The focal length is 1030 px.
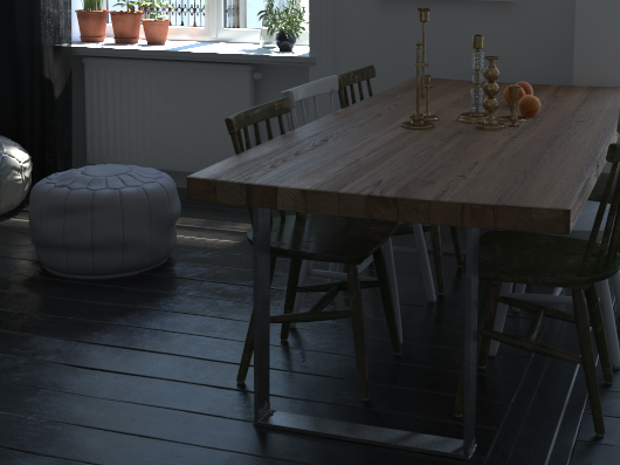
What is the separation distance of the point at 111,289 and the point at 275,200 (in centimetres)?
162

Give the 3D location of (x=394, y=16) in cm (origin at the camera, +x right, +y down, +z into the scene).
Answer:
(41, -104, 493)

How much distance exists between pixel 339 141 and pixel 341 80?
2.61ft

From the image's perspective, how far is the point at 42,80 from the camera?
562 cm

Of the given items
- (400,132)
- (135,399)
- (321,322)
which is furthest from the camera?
(321,322)

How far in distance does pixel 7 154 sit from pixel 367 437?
293 cm

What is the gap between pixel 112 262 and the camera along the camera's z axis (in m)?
4.23

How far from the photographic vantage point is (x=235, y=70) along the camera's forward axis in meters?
5.34

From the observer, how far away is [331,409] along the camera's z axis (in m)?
3.10

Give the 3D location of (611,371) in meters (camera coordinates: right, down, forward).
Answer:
(0.93, 0.43, 3.20)

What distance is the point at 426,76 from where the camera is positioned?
11.8 ft

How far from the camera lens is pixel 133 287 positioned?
4159 millimetres

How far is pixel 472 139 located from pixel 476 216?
0.82m

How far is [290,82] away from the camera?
210 inches

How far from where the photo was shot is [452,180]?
8.97 feet

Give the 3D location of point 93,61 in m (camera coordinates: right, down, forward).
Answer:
(-1.18, -0.93, 5.64)

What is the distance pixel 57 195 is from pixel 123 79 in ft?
5.08

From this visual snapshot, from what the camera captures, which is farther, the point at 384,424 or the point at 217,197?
the point at 384,424

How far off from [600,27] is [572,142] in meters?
1.39

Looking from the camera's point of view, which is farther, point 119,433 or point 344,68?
point 344,68

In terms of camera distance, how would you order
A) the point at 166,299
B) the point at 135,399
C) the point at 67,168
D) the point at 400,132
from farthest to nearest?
the point at 67,168 → the point at 166,299 → the point at 400,132 → the point at 135,399

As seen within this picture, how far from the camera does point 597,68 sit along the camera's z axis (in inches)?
175

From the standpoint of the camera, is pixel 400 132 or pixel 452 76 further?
pixel 452 76
